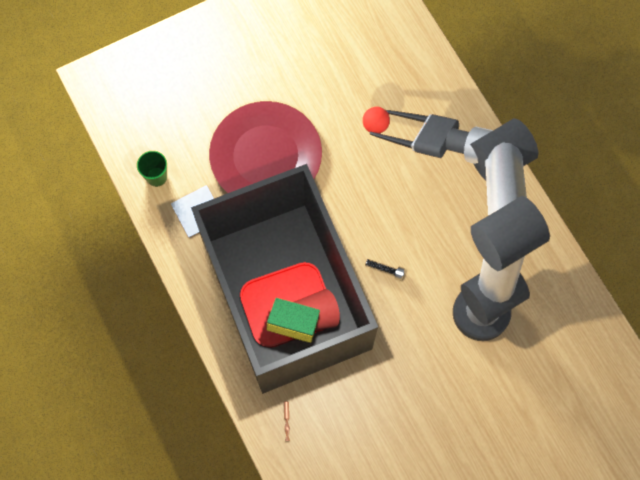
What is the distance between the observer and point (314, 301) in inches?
85.36

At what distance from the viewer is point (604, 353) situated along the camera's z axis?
223.6cm

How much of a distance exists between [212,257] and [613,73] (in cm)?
162.8

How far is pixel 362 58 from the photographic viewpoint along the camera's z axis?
2457mm

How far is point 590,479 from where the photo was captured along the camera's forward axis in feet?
7.061

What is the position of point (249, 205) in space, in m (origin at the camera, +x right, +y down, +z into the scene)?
(-0.152, -0.075, 2.194)

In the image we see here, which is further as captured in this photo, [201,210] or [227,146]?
[227,146]

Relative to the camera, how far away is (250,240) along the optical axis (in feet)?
7.581

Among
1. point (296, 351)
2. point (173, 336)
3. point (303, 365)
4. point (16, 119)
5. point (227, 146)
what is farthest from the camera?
point (16, 119)

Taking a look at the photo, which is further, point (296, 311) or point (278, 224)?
point (278, 224)

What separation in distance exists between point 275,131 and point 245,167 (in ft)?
0.375

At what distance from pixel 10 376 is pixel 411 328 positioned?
1221 mm

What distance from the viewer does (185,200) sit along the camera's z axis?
2339mm

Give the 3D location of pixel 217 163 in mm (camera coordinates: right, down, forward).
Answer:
(-238, -177, 2354)

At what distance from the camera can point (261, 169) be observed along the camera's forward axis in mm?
2363

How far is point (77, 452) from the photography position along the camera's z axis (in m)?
2.760

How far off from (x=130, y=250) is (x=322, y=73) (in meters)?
0.858
